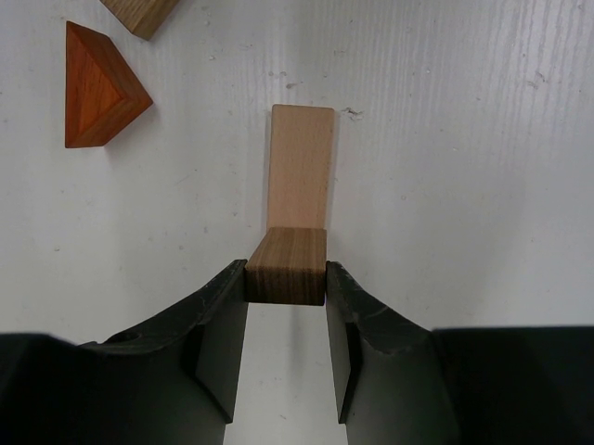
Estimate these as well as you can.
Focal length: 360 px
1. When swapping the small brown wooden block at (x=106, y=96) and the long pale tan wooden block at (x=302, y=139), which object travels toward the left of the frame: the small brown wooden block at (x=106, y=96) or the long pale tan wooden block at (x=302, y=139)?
the long pale tan wooden block
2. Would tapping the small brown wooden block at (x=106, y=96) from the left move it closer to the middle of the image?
yes
